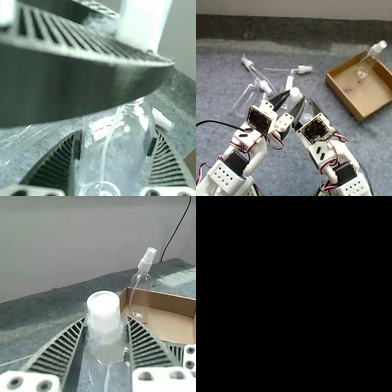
Relative to the camera, is the surface at column 187, row 190 farther off than the surface at column 176, row 120?
A. No B. Yes
A.
Is the surface at column 187, row 109 nearer the camera than the surface at column 155, row 116 is?
A. No B. Yes
A.
How far does the camera sit from the surface at column 66, row 149?
A. 10.1 centimeters B. 6.5 centimeters C. 4.2 centimeters D. 15.6 centimeters
A.
closer to camera: the surface at column 182, row 110 or the surface at column 60, row 146?
A. the surface at column 60, row 146 B. the surface at column 182, row 110
A.
how far is the surface at column 60, row 146 from the surface at column 176, row 120 in real life
A. 45.2 centimeters B. 14.7 centimeters C. 25.7 centimeters
C.
